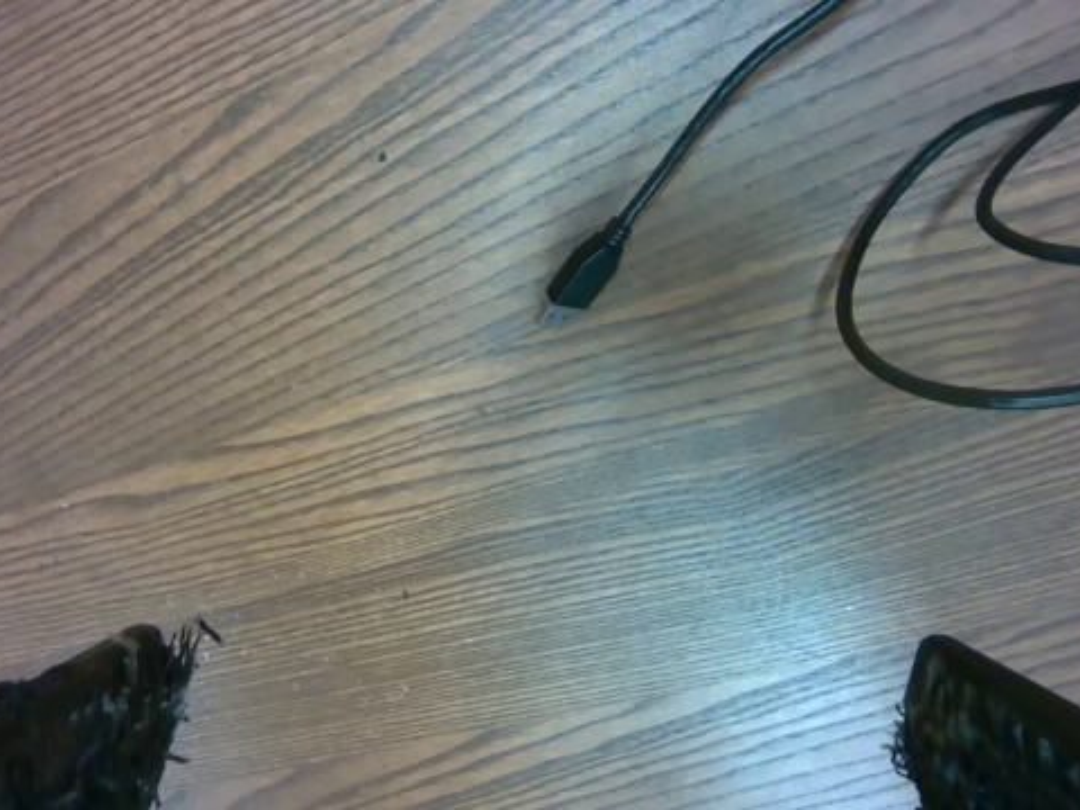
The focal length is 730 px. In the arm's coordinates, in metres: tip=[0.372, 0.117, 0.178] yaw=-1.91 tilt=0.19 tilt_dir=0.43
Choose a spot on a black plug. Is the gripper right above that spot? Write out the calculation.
Black plug: pixel (590, 268)
Going straight down, the gripper lands at: (626, 351)
Error right in the picture ≈ -0.013 m
Error up in the picture ≈ 0.031 m
Picture right, in the arm's axes = (cos(yaw), sin(yaw)) = (cos(-1.91), sin(-1.91)) = (-0.333, -0.943)
Picture up, in the arm's axes = (-sin(yaw), cos(yaw)) = (0.943, -0.333)
Move = error right × picture right + error up × picture up = -0.013 × (-0.333, -0.943) + 0.031 × (0.943, -0.333) = (0.034, 0.002) m
Goal = tip + move = (0.372, 0.117) + (0.034, 0.002) = (0.406, 0.119) m
Length of the move = √(0.034² + 0.002²) = 0.034 m
Lined up (within 0.02 m)? 0.034 ≥ 0.02, so no
